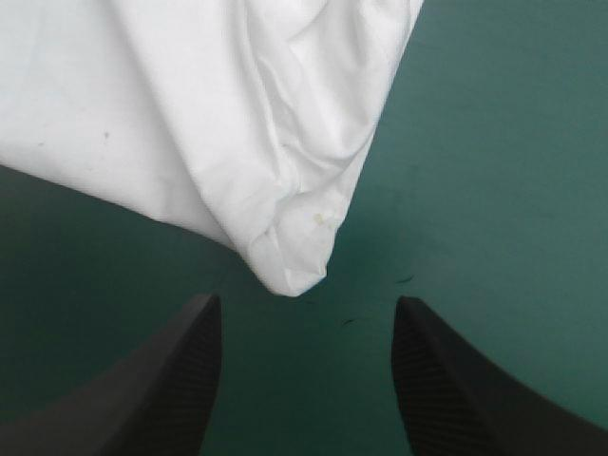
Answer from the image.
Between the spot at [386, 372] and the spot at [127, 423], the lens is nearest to the spot at [127, 423].
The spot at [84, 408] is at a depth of 7 centimeters.
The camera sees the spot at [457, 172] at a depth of 20 centimeters.
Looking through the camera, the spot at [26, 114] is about 20 centimeters away.
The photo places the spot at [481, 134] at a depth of 20 centimeters.
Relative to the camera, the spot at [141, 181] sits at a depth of 20 centimeters.
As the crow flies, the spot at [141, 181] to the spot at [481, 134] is 15 centimeters.
